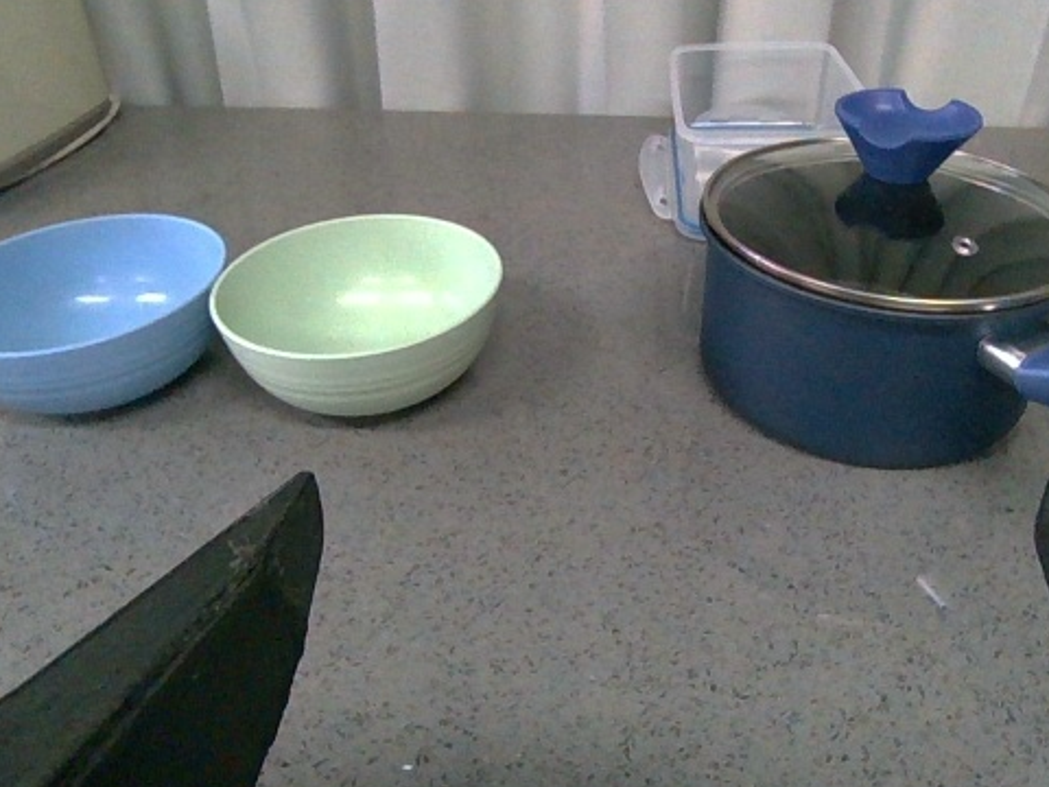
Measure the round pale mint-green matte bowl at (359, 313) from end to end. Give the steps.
Physical size ≈ 12.5 cm
Edge pixels: (213, 315), (492, 315)
Apparent size = 492 - 213 = 279 px
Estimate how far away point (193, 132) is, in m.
0.740
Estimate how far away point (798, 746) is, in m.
0.269
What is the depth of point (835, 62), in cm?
66.5
